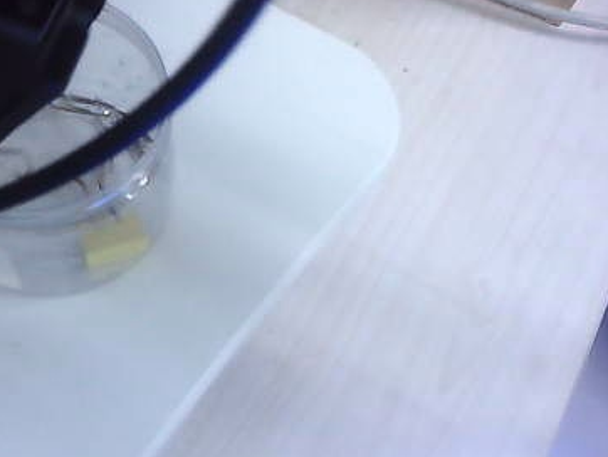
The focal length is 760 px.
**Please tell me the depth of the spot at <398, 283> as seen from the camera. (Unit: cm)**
Its depth is about 38.7 centimetres.

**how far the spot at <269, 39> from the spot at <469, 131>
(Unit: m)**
Close to 0.135 metres.

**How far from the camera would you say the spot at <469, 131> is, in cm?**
Depth: 43.9 centimetres.

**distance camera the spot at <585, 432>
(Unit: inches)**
Maybe 46.3 inches.

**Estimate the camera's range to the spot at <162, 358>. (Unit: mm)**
Around 290 millimetres.

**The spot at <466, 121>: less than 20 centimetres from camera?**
no

